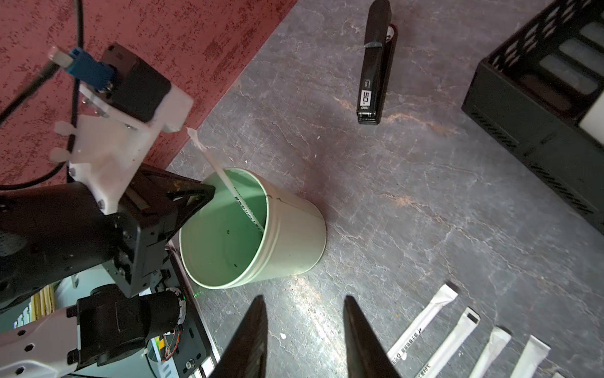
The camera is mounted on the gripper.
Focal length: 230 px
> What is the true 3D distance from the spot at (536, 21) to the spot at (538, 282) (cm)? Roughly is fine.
Roughly 23 centimetres in a straight line.
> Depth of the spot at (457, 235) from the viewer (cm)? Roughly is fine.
Around 27 centimetres.
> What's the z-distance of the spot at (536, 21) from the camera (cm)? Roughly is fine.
Approximately 20 centimetres.
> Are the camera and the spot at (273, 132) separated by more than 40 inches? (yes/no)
no
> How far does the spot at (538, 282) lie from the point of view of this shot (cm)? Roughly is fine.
That's 23 centimetres.
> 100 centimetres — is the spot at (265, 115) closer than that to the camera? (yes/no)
yes
